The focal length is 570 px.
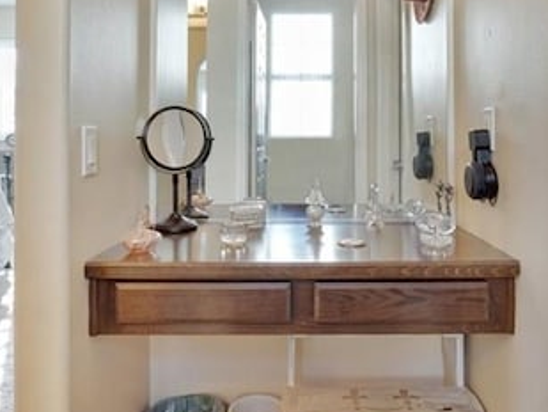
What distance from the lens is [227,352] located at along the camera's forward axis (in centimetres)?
201

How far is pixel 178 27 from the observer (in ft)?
6.73

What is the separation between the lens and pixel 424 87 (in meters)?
1.99

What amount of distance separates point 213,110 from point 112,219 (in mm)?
656

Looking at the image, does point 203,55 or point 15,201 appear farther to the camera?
point 203,55

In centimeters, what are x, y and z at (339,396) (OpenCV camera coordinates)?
(21, 59, 177)

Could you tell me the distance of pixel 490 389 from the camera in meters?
1.61

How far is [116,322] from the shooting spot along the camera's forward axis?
55.8 inches

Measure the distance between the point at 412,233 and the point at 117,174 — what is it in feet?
3.07

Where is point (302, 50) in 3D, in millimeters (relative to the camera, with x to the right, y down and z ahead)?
(107, -573, 2083)

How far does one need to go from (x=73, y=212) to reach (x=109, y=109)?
14.0 inches

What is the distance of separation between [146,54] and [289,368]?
114 centimetres

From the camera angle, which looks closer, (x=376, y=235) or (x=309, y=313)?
(x=309, y=313)

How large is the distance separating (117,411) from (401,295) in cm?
91

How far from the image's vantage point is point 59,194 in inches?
51.4

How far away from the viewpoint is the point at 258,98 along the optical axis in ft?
6.88

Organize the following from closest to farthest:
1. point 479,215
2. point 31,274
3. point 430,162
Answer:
point 31,274 < point 479,215 < point 430,162

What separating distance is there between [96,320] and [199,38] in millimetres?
1148

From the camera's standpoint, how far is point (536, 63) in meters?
1.23

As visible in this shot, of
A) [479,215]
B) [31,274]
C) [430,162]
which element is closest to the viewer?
[31,274]

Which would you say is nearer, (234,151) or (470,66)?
(470,66)

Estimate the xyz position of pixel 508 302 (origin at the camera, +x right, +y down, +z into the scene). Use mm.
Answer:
(575, 236, 1374)

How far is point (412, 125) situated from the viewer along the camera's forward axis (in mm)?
2033
